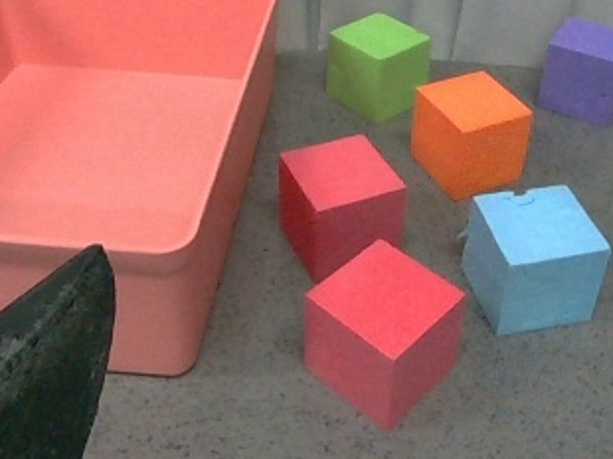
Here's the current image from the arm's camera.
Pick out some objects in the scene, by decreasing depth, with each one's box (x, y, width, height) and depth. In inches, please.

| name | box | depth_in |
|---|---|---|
| green cube | [326, 14, 105, 109] | 24.2 |
| orange cube | [411, 71, 121, 129] | 20.9 |
| pink cube | [279, 135, 126, 146] | 18.2 |
| light blue cube | [463, 186, 148, 148] | 17.0 |
| pink cube | [305, 241, 160, 188] | 15.0 |

